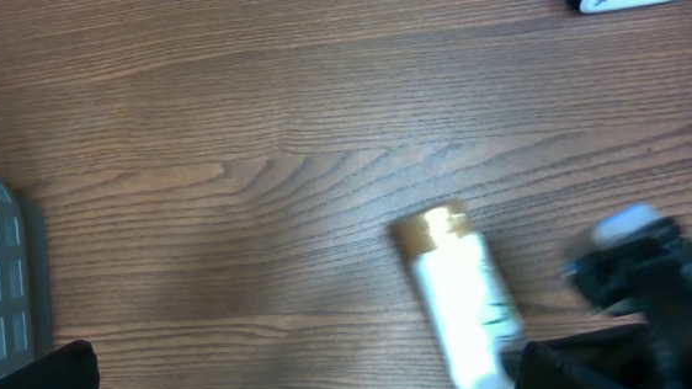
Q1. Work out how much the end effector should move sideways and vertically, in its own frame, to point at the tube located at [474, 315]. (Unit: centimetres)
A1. Move 11.9 centimeters to the right and 10.3 centimeters down.

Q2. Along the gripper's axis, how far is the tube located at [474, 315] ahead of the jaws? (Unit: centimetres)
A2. Close to 14.5 centimeters.

